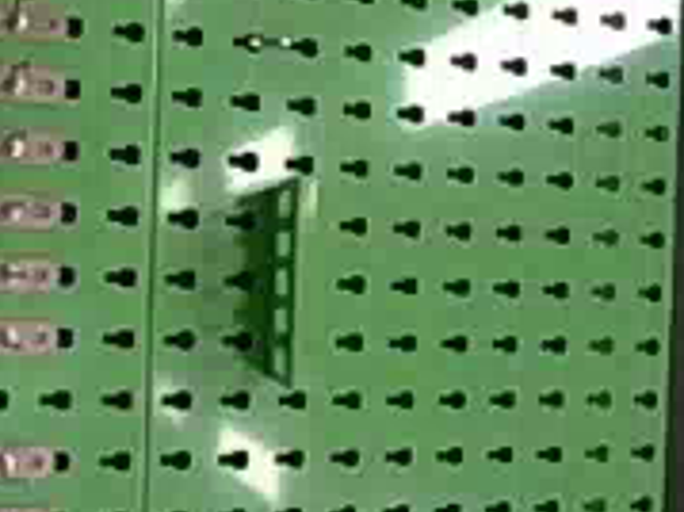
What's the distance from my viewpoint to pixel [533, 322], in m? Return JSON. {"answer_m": 0.879}
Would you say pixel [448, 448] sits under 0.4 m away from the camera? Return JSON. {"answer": false}
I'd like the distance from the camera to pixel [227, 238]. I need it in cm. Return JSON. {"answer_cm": 75.8}
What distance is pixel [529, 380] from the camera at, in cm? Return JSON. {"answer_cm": 87.7}
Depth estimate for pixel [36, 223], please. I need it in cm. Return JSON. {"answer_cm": 68.9}
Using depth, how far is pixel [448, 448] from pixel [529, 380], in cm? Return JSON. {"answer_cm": 10.9}
